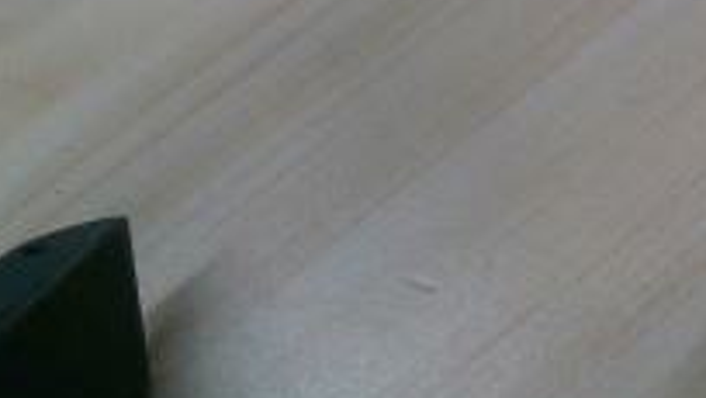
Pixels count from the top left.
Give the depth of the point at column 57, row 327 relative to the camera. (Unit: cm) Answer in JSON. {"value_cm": 8.1}
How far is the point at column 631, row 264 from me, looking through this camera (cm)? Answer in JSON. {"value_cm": 13.3}
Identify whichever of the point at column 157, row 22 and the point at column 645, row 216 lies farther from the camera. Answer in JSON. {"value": "point at column 157, row 22"}
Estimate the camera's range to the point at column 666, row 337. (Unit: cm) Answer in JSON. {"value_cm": 12.6}
